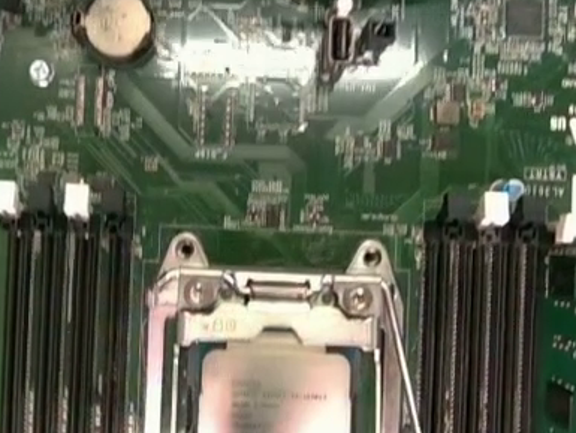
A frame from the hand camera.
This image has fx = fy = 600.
Query: Need depth of the metal-framed socket at (157,400) from the camera.
[A] 14.2 inches
[B] 6.7 inches
[C] 3.2 inches
Result: [B]
Query: From where this photo was taken, how far away is the cpu at (274,403)?
[A] 6.7 inches
[B] 62.4 inches
[C] 14.1 inches
[D] 29.6 inches
Result: [A]
Query: What's the camera depth reading for the green motherboard at (229,131)?
[A] 7.2 inches
[B] 27.9 inches
[C] 14.1 inches
Result: [A]
Query: What's the range from the camera to the surface at (325,11)?
[A] 7.4 inches
[B] 4.2 inches
Result: [A]
Query: Measure the metal-framed socket at (157,400) to the green motherboard at (229,131), straight line.
[A] 30.0 inches
[B] 3.3 inches
[C] 6.9 inches
[D] 14.4 inches
Result: [B]
